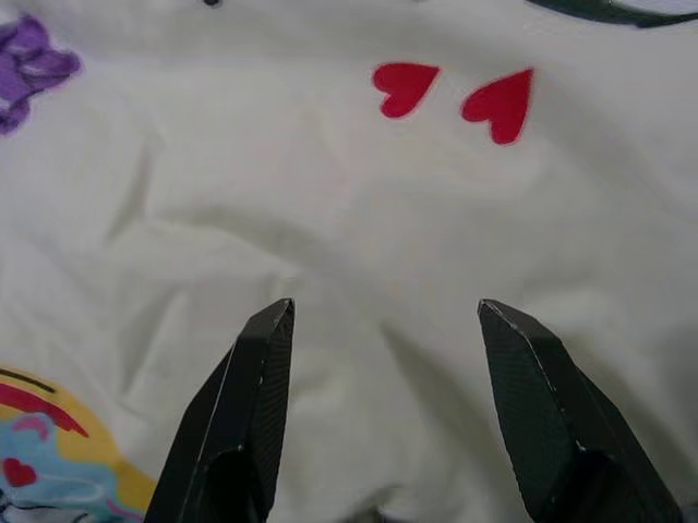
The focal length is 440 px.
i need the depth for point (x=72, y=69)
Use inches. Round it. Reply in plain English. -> That's 8 in.
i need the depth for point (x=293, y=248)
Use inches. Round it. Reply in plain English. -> That's 6 in.
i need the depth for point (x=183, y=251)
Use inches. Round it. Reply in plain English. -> That's 7 in.
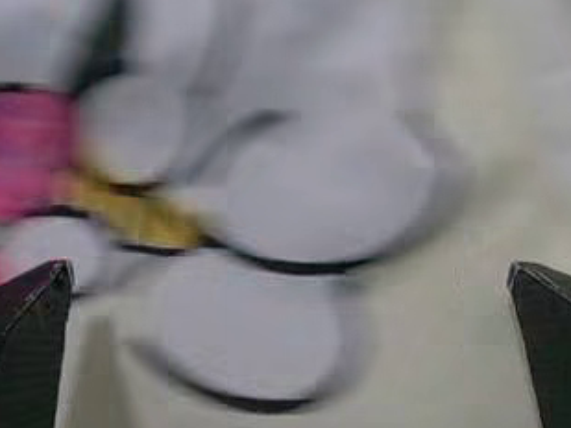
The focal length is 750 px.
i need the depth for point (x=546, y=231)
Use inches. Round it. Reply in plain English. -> That's 6 in.
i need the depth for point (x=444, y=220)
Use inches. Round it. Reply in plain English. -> That's 6 in.
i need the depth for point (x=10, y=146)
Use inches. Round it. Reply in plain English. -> That's 6 in.
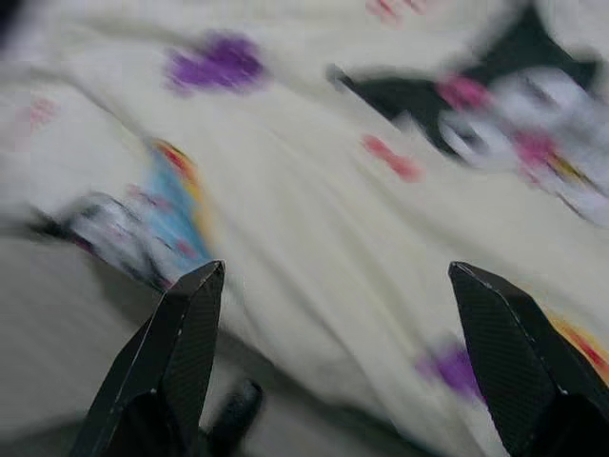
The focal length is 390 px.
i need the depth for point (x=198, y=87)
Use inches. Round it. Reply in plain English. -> That's 15 in.
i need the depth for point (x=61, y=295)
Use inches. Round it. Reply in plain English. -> That's 34 in.
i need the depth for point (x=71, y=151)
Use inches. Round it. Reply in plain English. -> That's 15 in.
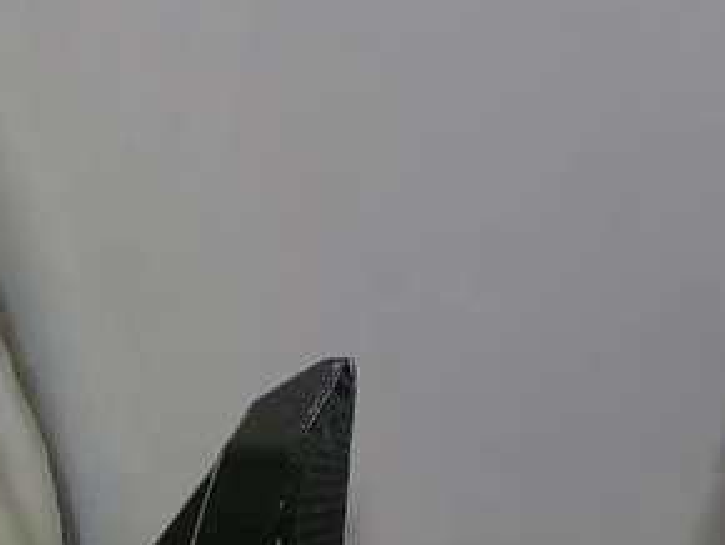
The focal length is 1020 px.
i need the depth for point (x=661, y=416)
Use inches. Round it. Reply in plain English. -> That's 5 in.
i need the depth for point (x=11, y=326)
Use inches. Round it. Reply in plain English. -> That's 11 in.
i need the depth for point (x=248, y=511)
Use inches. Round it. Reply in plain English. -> That's 3 in.
